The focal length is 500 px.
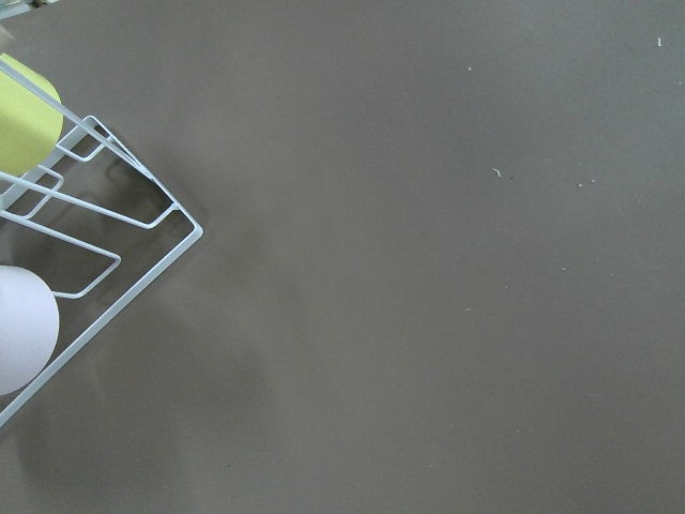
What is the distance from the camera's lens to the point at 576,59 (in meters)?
0.38

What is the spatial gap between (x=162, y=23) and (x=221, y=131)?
11.4 cm

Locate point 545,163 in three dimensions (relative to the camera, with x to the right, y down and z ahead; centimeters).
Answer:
(15.1, -7.2, 37.3)

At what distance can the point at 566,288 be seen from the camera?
0.36 metres

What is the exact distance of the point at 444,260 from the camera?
0.37m

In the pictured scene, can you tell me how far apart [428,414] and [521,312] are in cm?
9.9

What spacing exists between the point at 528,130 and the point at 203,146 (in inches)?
9.98

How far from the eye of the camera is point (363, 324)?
1.203 ft

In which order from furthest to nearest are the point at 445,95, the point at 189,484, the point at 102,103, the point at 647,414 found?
the point at 102,103 → the point at 445,95 → the point at 189,484 → the point at 647,414

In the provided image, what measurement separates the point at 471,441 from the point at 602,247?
167 mm

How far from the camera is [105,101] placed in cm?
41.6

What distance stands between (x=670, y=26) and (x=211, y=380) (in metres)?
0.44

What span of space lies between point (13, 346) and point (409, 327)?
247 millimetres

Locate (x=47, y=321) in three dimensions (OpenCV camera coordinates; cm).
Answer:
(-17.4, 3.7, 29.3)

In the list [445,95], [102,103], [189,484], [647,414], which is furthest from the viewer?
[102,103]

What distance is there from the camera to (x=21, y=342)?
0.28m

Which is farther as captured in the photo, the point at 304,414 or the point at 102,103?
the point at 102,103

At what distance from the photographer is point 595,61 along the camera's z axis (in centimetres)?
38.1

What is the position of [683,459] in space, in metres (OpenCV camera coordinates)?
(0.228, 0.134, 0.332)

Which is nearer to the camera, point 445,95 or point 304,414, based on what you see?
point 304,414

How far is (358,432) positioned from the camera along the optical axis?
355 millimetres

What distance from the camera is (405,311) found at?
1.198ft

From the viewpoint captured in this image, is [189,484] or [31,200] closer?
[189,484]
